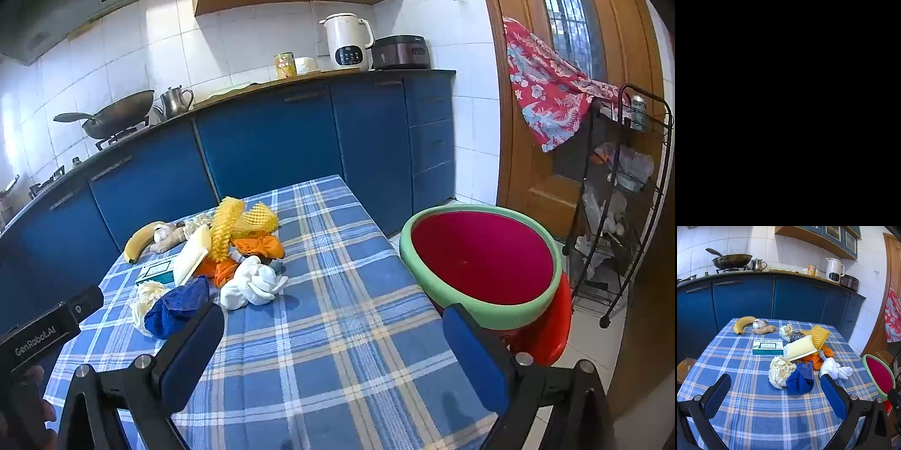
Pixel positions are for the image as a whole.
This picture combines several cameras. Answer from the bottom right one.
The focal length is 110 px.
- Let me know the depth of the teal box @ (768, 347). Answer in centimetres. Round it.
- 30 centimetres.
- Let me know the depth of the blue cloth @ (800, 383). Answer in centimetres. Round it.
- 20 centimetres.
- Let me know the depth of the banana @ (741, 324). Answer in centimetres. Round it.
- 40 centimetres.
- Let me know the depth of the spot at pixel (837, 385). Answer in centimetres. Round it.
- 9 centimetres.
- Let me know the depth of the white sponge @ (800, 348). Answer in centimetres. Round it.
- 28 centimetres.
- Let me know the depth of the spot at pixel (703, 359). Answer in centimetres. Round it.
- 23 centimetres.
